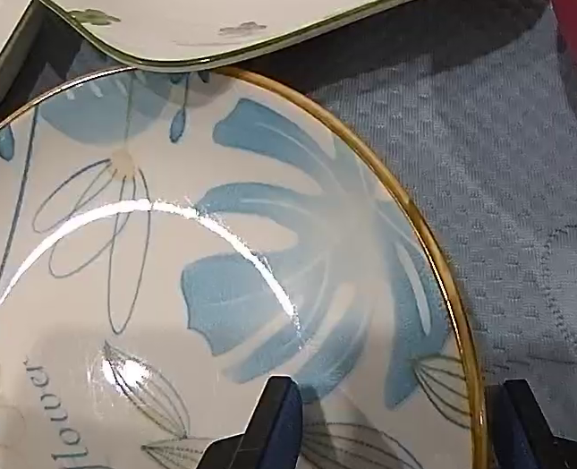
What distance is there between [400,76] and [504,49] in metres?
0.030

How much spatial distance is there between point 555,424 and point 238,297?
0.081 meters

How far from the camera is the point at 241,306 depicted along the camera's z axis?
136 mm

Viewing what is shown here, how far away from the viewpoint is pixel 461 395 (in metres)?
0.101

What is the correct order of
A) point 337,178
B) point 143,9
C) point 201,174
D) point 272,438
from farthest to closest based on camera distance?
1. point 143,9
2. point 201,174
3. point 337,178
4. point 272,438

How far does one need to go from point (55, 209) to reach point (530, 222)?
0.453 ft

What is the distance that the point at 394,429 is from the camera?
110mm

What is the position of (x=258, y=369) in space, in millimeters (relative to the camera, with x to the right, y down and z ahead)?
(-8, 32, 129)

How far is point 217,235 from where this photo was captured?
14.4 cm

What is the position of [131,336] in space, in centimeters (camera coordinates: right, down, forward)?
(-4.4, 2.7, 14.5)

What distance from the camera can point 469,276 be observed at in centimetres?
11.9

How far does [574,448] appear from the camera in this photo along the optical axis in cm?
8.1

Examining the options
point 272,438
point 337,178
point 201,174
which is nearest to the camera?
point 272,438

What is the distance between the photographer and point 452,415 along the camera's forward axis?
10.2cm

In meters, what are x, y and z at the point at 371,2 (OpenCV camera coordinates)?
(0.018, -0.055, 0.121)

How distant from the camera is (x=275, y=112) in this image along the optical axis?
0.133m

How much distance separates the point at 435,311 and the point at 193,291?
64 millimetres

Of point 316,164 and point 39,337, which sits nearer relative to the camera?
point 316,164

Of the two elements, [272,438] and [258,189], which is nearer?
[272,438]

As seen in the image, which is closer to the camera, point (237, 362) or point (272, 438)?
point (272, 438)

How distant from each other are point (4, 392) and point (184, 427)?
0.068m

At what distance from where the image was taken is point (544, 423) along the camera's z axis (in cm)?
8.8

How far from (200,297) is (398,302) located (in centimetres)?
5.2
